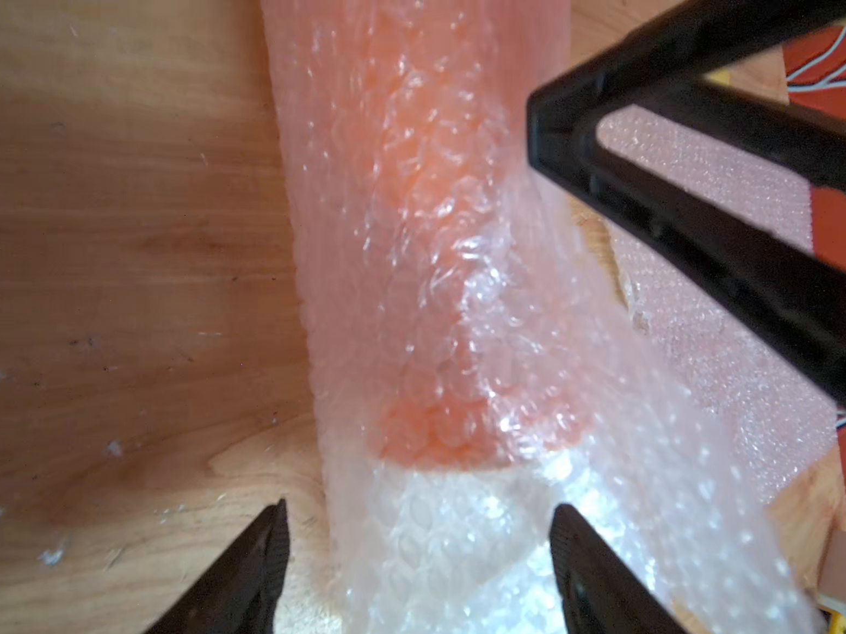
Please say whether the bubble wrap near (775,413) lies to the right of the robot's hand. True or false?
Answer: true
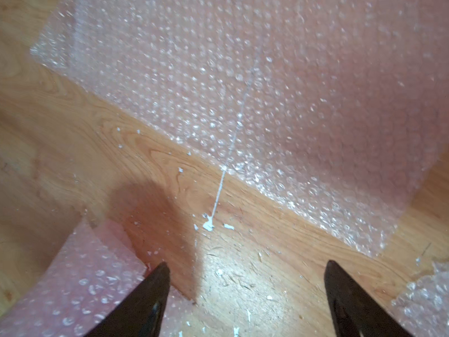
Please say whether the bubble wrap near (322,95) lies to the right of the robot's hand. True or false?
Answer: true
